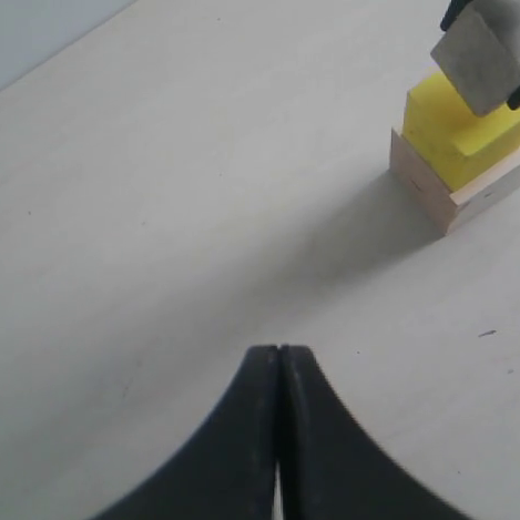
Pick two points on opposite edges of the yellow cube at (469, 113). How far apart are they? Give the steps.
Real span ≈ 7.6 cm
Endpoints: (434, 74), (506, 154)
Apparent span = √((506 − 434)² + (154 − 74)²) = 108 px
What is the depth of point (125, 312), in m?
0.498
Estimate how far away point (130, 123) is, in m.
0.553
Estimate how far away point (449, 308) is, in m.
0.447
